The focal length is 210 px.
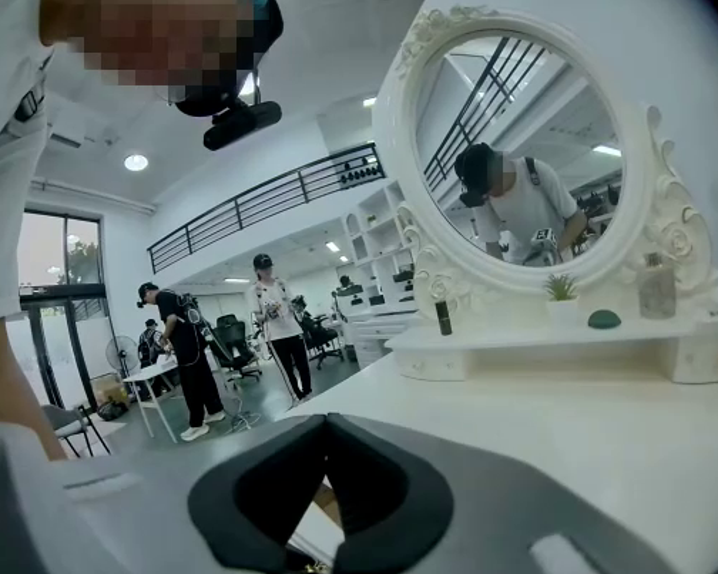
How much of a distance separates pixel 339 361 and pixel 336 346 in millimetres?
345

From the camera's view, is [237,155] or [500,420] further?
[237,155]

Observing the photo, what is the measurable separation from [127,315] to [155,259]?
5.622 ft

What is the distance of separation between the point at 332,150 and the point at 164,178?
424.1cm

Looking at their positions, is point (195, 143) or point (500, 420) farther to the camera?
point (195, 143)

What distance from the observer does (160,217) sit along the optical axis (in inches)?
166.49

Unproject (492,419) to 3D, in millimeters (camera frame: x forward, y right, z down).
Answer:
(276, 211, 196)

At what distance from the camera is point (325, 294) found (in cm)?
506.7

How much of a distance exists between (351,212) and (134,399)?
17.574 ft

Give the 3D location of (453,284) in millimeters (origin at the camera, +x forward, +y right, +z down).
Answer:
(495, 222, -9)

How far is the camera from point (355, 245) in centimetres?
254.5

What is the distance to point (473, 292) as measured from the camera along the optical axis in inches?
18.63

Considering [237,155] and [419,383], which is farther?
[237,155]

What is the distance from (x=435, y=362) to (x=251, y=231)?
14.955ft

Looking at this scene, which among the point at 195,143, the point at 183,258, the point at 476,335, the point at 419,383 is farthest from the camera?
the point at 183,258

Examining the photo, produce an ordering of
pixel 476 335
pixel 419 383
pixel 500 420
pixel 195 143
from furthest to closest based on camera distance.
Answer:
pixel 195 143 → pixel 419 383 → pixel 476 335 → pixel 500 420

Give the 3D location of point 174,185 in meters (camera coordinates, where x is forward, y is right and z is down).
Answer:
(4.169, -4.686, -2.806)

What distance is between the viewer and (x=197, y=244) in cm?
416.7

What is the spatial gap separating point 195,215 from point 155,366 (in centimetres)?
407.5

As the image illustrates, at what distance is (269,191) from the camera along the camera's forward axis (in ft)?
13.384

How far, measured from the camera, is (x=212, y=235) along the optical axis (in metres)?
4.130

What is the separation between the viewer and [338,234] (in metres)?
4.663

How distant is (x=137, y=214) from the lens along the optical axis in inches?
156.41
